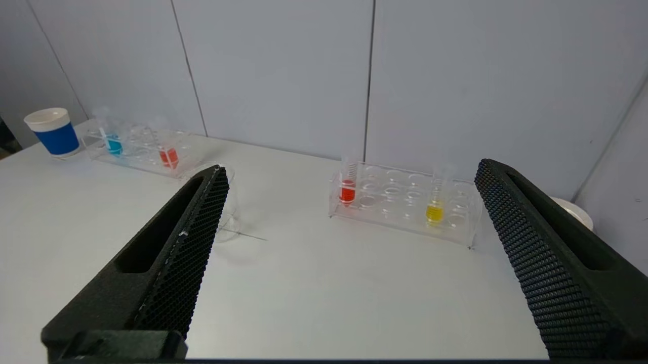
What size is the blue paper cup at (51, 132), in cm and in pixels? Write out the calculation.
True span ≈ 11.0 cm
Edge pixels: (43, 109), (61, 157)
Span in pixels = sqrt((61 - 43)^2 + (157 - 109)^2) = 51 px
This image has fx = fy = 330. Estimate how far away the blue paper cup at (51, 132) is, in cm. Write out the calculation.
Depth = focal length * true span / span in pixels = 330 * 11.0 / 51 = 71.2 cm
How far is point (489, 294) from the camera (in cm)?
44.4
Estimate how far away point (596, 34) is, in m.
0.458
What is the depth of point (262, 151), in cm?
75.2
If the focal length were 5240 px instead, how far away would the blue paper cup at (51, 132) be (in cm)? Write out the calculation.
Depth = focal length * true span / span in pixels = 5240 * 11.0 / 51 = 1130.2 cm
